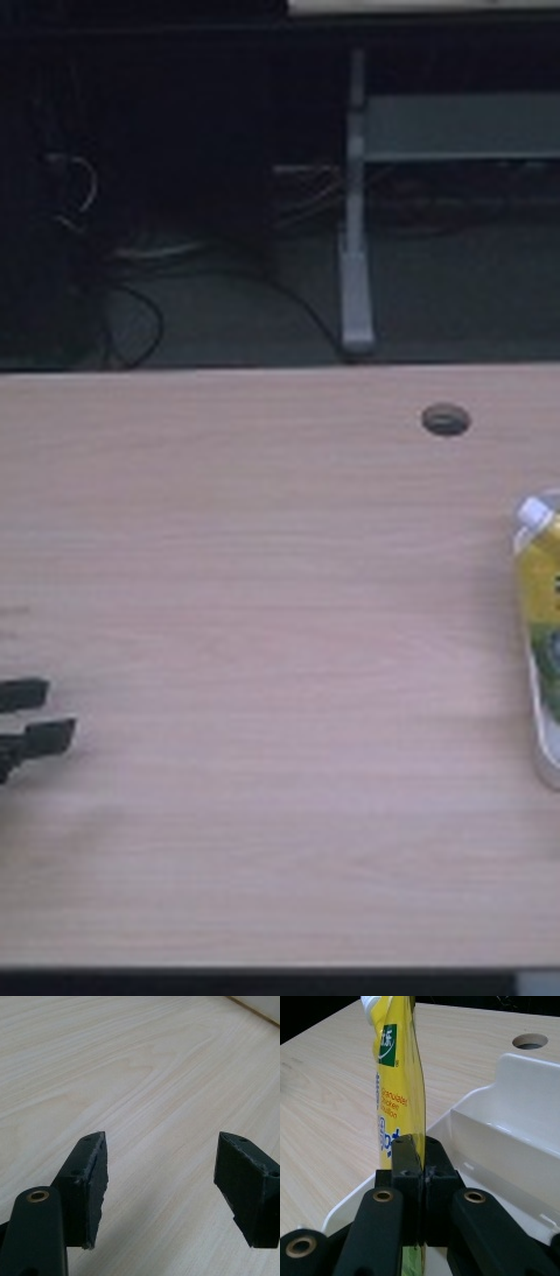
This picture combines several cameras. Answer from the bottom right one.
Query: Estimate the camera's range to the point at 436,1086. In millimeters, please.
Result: About 385 mm from the camera.
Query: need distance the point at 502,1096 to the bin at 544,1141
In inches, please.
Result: approx 2.4 in
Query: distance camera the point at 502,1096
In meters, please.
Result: 0.279 m.
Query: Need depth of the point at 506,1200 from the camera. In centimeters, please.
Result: 25.1 cm or so.
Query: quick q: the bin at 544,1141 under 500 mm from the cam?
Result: Yes.
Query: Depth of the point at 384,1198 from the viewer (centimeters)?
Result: Around 7.2 cm.
